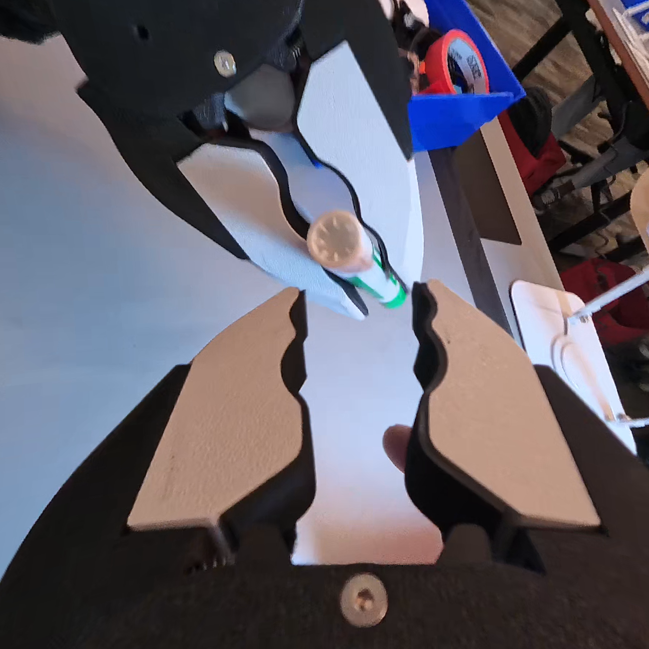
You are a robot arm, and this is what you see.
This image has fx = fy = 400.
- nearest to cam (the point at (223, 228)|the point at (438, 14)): point at (223, 228)
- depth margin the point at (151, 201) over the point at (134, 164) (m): 0.170
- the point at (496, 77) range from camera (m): 0.487
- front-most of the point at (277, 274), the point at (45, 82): point at (277, 274)
